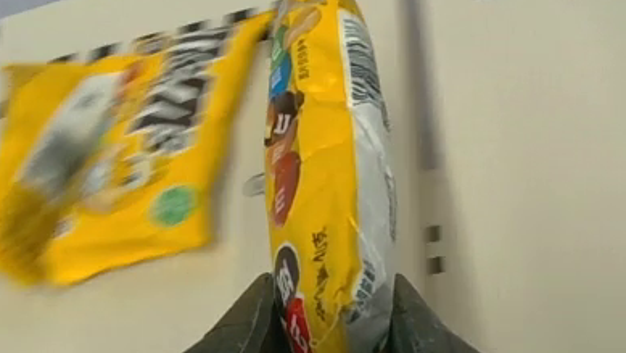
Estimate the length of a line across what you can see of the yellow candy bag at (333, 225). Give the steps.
Actual size ~ 2.2 cm
Edges: (271, 231), (393, 220)
Size in the image = sqrt((393 - 271)**2 + (231 - 220)**2) = 122 px
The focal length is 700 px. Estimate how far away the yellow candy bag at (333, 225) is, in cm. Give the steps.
Depth = focal length * actual size / size in the image = 700 * 2.2 / 122 = 12.6 cm
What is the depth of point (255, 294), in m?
0.129
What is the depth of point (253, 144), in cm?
26.9
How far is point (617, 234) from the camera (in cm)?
19.6
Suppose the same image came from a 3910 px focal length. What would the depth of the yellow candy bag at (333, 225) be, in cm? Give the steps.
Depth = focal length * actual size / size in the image = 3910 * 2.2 / 122 = 70.5 cm
